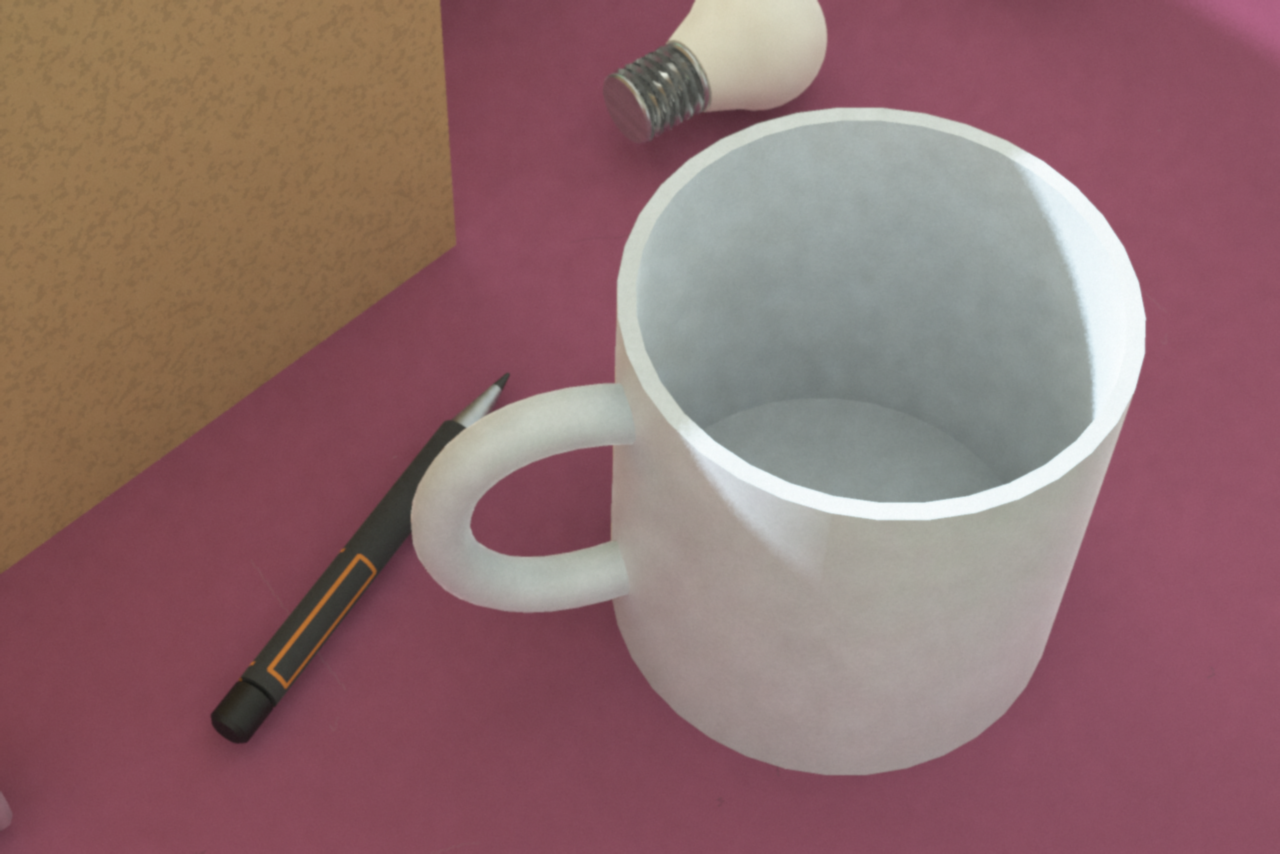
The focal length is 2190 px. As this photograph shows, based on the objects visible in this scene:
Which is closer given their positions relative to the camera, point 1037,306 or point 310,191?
point 1037,306

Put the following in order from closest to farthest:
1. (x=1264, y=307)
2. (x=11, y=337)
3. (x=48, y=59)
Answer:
(x=48, y=59)
(x=11, y=337)
(x=1264, y=307)

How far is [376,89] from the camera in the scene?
1.346ft

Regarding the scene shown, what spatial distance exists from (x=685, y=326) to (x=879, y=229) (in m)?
0.039

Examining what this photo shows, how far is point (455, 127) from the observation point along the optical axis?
0.485 meters

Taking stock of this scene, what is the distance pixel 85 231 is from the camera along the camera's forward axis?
373 mm

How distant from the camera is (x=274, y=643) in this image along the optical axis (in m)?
0.398

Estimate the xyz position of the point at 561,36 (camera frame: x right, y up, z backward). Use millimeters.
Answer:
(-18, 89, -502)

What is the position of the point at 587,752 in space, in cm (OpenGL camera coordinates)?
(-0.9, -5.9, -39.6)

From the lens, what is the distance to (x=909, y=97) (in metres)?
0.493

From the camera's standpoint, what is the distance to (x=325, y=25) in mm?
387

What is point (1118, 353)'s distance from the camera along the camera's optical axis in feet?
1.158

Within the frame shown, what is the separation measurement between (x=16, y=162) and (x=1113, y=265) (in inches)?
6.99

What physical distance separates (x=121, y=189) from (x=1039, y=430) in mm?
170

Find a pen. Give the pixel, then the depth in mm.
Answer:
(337, 588), 405 mm

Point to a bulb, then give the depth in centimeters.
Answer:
(720, 65), 46.6 centimeters

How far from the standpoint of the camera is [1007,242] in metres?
0.384

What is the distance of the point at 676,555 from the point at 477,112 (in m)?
0.161

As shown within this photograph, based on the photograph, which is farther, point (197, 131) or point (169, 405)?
point (169, 405)
